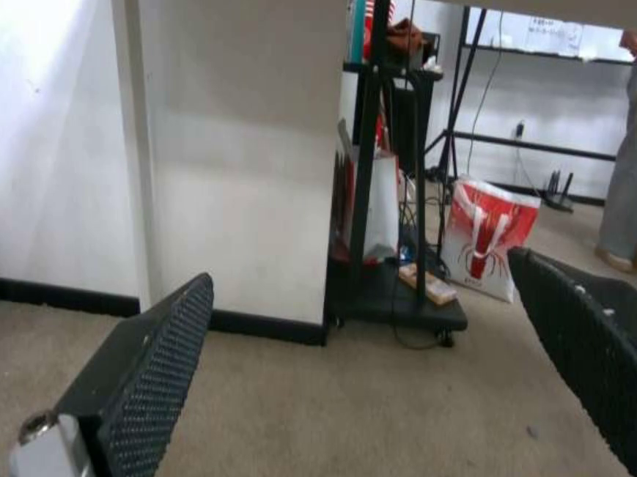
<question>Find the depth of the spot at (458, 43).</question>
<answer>I'd say 239.5 centimetres.</answer>
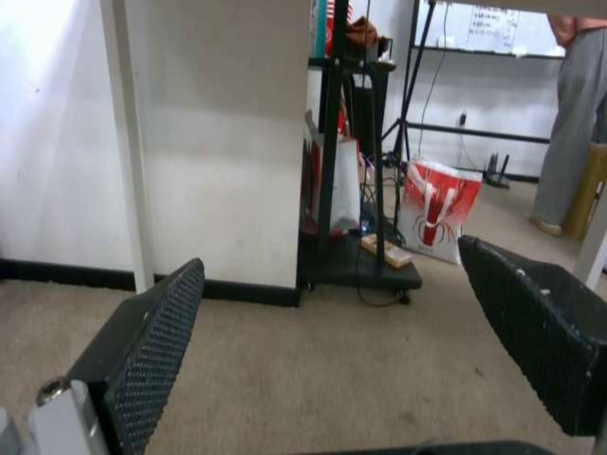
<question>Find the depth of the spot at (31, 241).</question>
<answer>I'd say 89.9 centimetres.</answer>
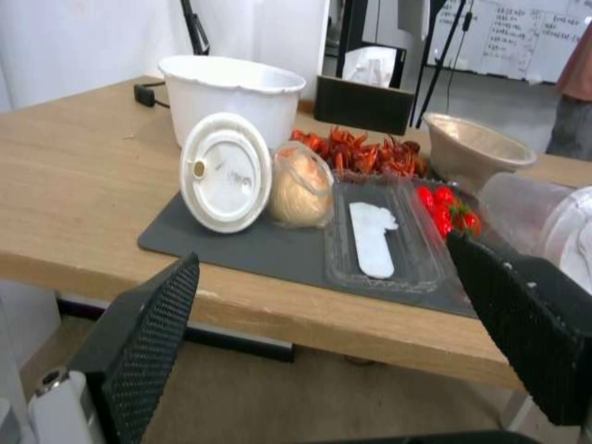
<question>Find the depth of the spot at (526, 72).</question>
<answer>I'd say 239.7 centimetres.</answer>
